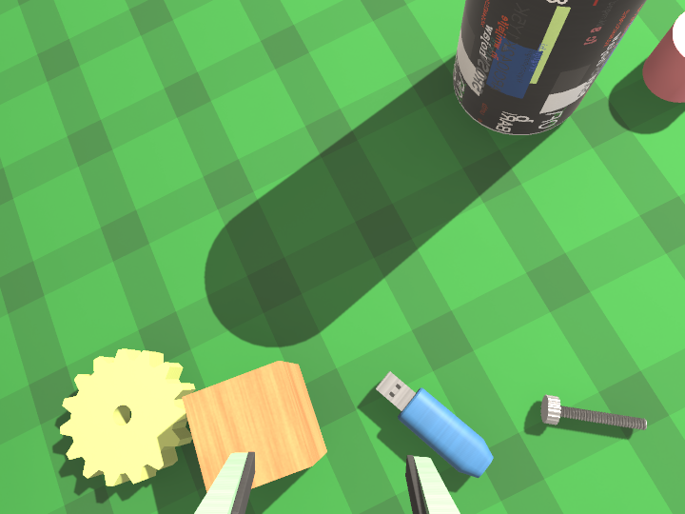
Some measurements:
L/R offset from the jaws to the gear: 8.1 centimeters to the left
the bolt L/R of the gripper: right
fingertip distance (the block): 5.7 centimeters
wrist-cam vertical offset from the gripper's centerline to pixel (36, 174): 5.1 centimeters up
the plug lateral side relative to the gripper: right
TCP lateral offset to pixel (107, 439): 8.2 centimeters to the left
